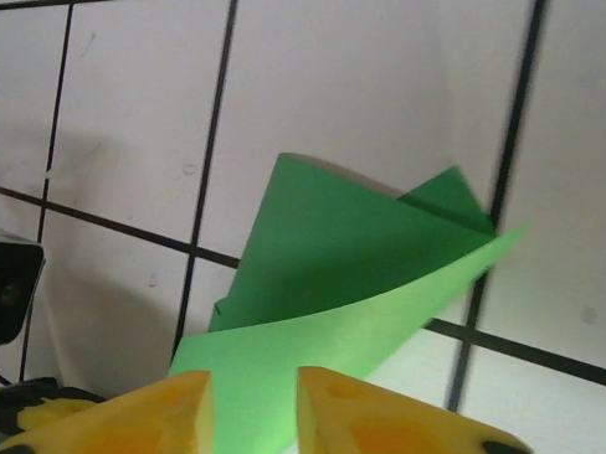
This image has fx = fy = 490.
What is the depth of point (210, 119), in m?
0.185
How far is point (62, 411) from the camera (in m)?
0.173
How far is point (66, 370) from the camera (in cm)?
23.2
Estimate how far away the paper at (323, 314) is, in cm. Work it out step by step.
Physical span ~ 6.0 cm
Edges: (251, 233), (373, 370)
Span in the image = sqrt((373 - 251)**2 + (370 - 233)**2) = 183 px
Distance = focal length * physical span / span in the image = 490 * 6.0 / 183 = 16.1 cm
